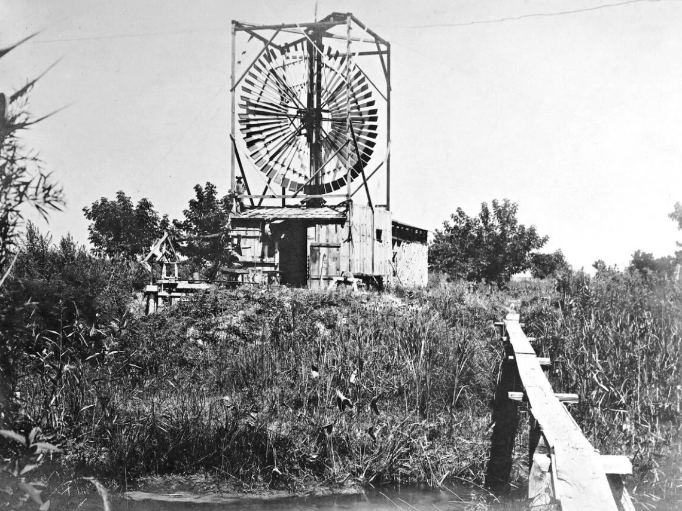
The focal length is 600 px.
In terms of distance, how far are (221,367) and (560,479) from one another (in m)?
6.53

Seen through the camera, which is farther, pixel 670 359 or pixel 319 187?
pixel 319 187

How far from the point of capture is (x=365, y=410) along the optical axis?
24.3ft

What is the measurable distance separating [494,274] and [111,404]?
27.1m

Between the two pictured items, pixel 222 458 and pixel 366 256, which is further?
pixel 366 256

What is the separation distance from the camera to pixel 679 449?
5.86 meters

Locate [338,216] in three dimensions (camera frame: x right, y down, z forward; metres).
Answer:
(-0.08, -1.11, 17.06)

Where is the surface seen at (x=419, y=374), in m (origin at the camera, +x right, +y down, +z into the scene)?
(1.01, 1.52, 7.74)

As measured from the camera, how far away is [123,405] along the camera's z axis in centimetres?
722

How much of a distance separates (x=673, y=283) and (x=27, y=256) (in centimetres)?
1093

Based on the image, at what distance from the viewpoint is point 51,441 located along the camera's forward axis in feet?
18.2

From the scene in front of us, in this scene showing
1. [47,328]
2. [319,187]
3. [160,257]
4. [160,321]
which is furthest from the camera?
[319,187]

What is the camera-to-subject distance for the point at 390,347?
27.9 ft

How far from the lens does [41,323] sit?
8090mm

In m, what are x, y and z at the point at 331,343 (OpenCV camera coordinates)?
(-0.13, 1.28, 8.77)

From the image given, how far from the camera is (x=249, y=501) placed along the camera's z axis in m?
6.02

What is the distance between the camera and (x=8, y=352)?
3057 mm

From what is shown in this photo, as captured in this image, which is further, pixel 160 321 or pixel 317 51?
pixel 317 51

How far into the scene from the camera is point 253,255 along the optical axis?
17.7m

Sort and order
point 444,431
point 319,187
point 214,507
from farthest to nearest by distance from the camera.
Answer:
point 319,187, point 444,431, point 214,507

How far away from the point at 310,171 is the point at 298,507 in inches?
561

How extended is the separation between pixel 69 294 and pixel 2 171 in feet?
23.7

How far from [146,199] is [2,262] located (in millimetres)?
19518
